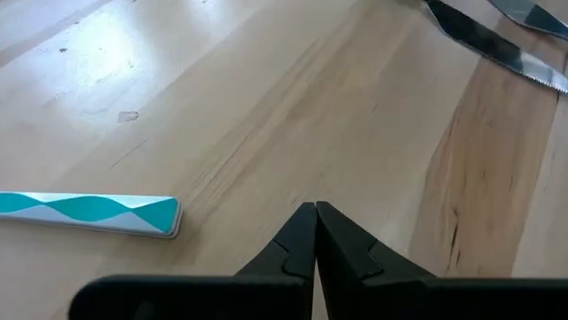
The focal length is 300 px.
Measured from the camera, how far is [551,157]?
140mm

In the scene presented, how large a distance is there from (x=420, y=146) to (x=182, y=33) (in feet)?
0.50

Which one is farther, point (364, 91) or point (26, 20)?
point (26, 20)

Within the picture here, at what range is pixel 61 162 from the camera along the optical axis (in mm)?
139

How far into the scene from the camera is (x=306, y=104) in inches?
6.21

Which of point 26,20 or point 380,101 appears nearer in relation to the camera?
point 380,101

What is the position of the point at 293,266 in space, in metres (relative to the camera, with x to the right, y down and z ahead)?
(0.002, 0.022, 0.061)

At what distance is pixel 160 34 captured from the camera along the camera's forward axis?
7.37 inches

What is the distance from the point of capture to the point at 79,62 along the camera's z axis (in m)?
0.17

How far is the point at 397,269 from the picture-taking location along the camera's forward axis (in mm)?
60

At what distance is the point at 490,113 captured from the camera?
154 millimetres

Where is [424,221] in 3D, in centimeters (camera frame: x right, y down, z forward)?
(5.9, 2.6, 12.4)

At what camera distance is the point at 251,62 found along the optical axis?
0.570ft

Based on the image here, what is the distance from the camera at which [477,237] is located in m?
0.12

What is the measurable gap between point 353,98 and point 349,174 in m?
0.05

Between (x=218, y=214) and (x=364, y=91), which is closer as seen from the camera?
(x=218, y=214)

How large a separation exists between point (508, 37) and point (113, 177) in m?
0.24

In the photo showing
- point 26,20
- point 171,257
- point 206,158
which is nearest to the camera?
point 171,257

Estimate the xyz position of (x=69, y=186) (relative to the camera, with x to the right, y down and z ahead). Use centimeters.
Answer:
(-9.4, 1.1, 13.3)

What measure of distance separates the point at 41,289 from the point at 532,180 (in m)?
0.21

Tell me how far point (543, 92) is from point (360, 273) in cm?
17.3

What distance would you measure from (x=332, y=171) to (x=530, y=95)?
0.12 m

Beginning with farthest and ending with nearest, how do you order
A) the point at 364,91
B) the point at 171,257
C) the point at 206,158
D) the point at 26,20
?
the point at 26,20 > the point at 364,91 > the point at 206,158 > the point at 171,257
